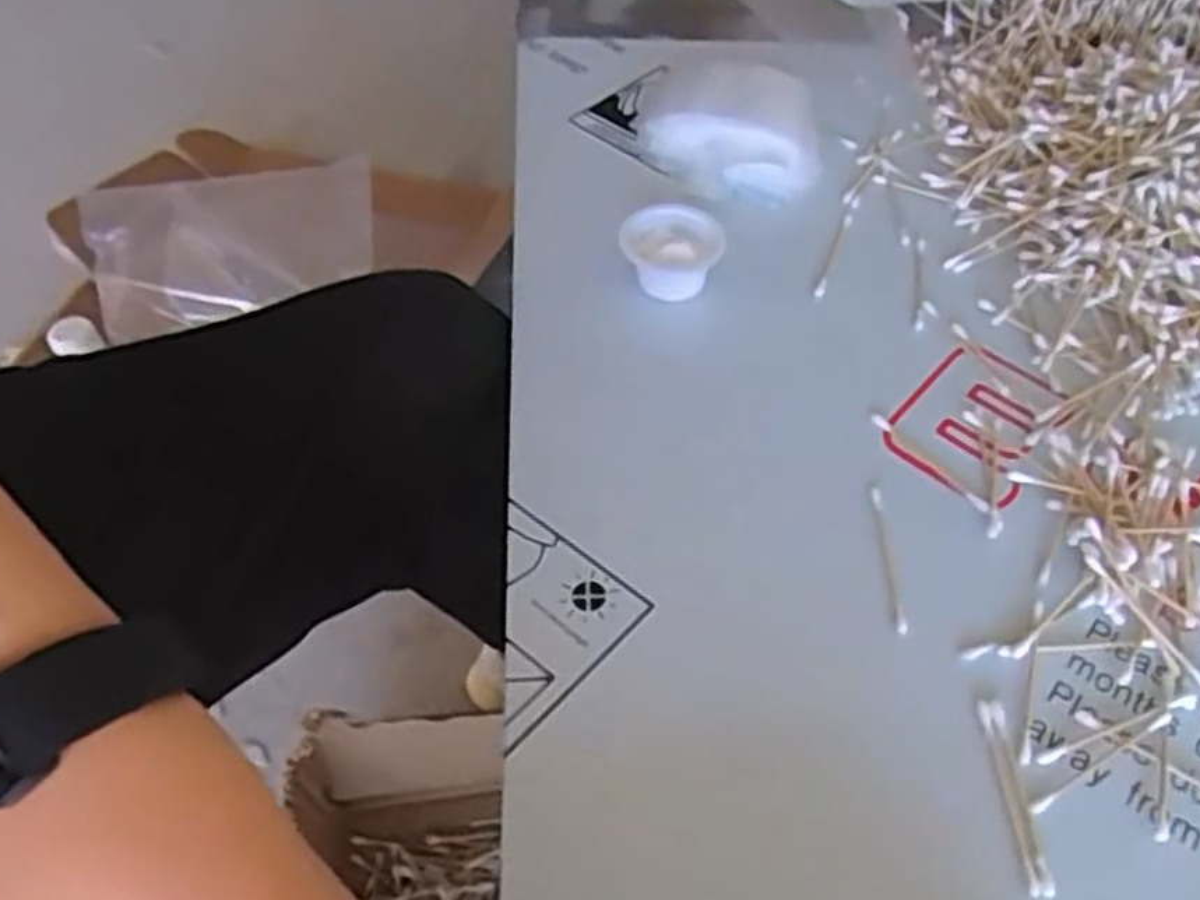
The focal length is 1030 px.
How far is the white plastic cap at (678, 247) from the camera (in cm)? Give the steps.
Endpoints: (617, 244), (726, 244)
Real size ≈ 5.7 cm
Size in the image = 726 - 617 = 109 px
Distance = focal length × real size / size in the image = 1030 × 5.7 / 109 = 53.9 cm
